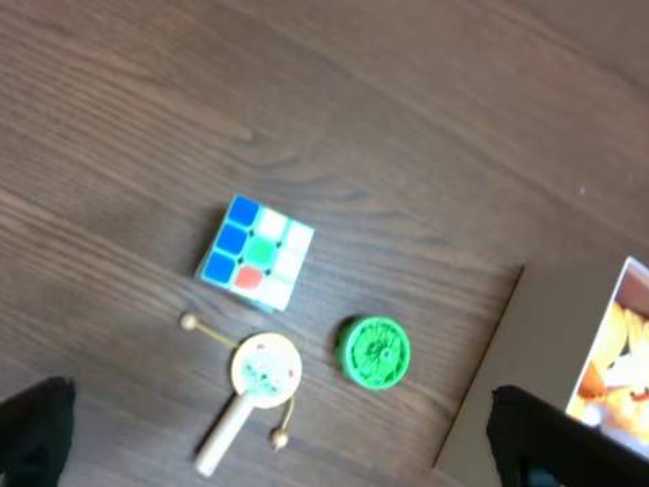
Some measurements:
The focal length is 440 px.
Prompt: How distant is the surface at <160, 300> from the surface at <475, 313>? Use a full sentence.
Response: In the real scene, the surface at <475, 313> and the surface at <160, 300> are separated by 25.6 centimetres, point to point.

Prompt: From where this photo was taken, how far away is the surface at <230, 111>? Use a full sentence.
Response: The estimated depth of the surface at <230, 111> from the camera is 33.1 centimetres.

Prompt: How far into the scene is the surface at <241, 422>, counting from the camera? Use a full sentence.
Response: In camera coordinates, the surface at <241, 422> has a depth of 29.3 centimetres.

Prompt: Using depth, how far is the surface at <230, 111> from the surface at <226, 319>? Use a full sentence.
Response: The vector from the surface at <230, 111> to the surface at <226, 319> has a length of 15.7 centimetres.

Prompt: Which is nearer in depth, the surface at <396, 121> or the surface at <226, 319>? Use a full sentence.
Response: Checking the surface at <396, 121> against the surface at <226, 319>, the one with less depth is the surface at <226, 319>.

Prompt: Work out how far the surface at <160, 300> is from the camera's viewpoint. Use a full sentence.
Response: The surface at <160, 300> has a depth from the camera of 29.7 centimetres.

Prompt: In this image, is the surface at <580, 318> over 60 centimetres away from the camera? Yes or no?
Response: no

